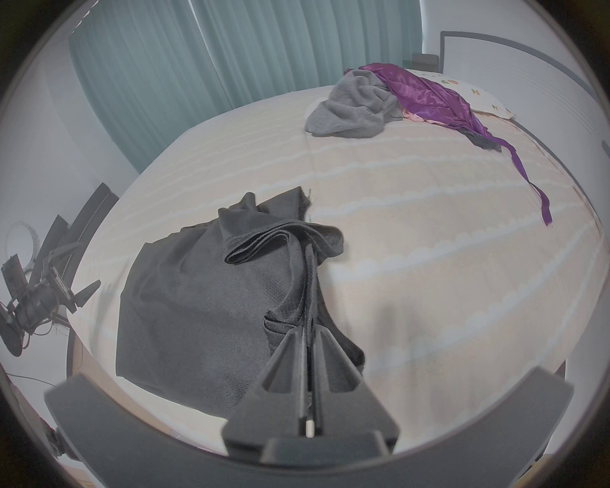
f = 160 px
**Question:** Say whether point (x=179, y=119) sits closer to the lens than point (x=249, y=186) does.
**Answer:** no

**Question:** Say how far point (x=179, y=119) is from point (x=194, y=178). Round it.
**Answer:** 164 cm

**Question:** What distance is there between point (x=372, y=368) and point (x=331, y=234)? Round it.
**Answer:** 11 cm

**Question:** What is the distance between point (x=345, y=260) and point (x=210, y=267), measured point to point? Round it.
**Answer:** 13 cm

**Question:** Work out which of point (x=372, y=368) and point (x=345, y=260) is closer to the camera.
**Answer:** point (x=372, y=368)

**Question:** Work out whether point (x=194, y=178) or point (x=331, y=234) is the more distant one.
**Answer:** point (x=194, y=178)

